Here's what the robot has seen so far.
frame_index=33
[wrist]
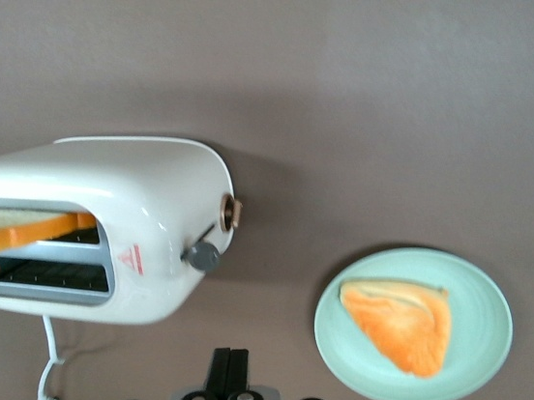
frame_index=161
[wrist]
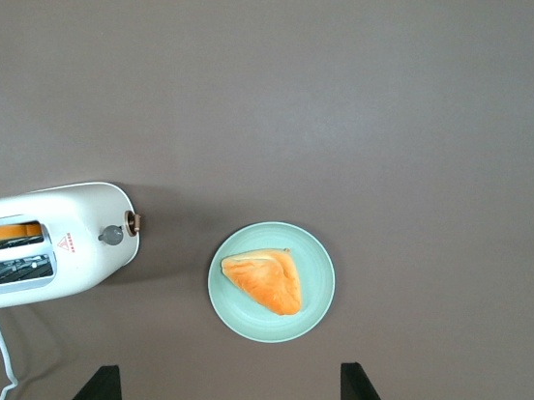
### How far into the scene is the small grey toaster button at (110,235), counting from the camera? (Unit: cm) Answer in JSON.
{"estimate_cm": 44.4}

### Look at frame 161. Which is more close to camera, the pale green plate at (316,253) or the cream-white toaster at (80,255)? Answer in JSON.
{"estimate": "cream-white toaster"}

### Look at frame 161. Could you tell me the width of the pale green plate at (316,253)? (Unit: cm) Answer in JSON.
{"estimate_cm": 20.1}

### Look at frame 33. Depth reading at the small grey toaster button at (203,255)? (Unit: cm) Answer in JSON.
{"estimate_cm": 27.2}

